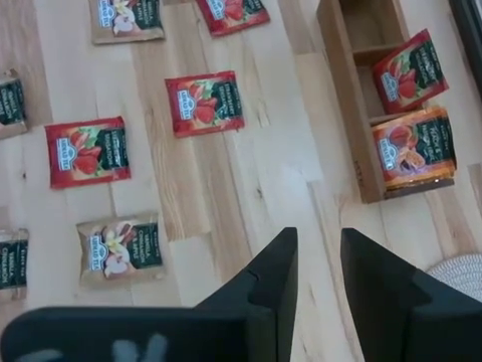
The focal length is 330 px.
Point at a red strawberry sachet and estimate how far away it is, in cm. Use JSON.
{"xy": [87, 144], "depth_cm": 32.7}
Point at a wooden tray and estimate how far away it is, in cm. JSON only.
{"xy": [364, 30], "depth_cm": 39.5}
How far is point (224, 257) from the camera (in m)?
0.335
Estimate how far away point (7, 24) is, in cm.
33.7
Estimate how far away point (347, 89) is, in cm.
35.2
